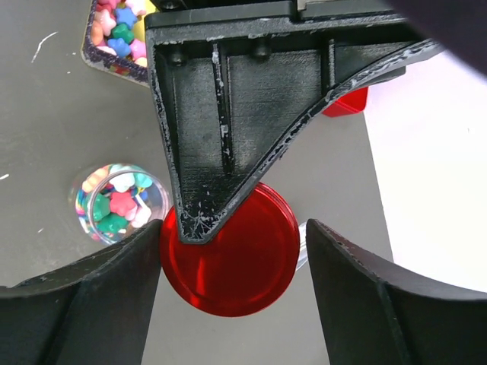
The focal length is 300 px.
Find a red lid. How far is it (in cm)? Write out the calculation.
Position in the image: (233, 275)
Endpoints: (166, 274), (298, 236)
Size in the image = sqrt((298 - 166)^2 + (274 - 236)^2) = 137 px
Real size: about 6.1 cm
Depth = focal length * real size / size in the image = 300 * 6.1 / 137 = 13.4 cm
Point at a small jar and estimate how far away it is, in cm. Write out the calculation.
Position in the image: (117, 198)
Endpoints: (78, 218), (158, 179)
Size in the image = sqrt((158 - 78)^2 + (218 - 179)^2) = 89 px
Real size: about 7.5 cm
Depth = focal length * real size / size in the image = 300 * 7.5 / 89 = 25.3 cm
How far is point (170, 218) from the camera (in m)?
0.131
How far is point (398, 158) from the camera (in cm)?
59.5
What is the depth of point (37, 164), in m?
0.299
